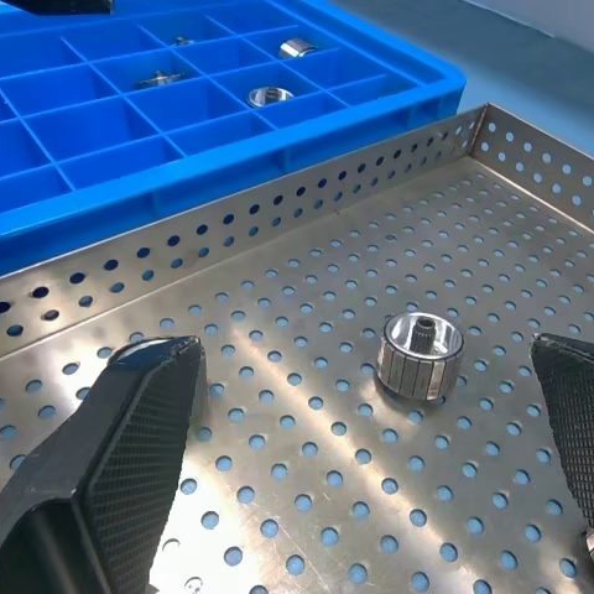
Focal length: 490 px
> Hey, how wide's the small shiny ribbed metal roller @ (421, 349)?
3 centimetres
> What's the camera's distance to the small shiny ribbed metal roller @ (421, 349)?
21 centimetres
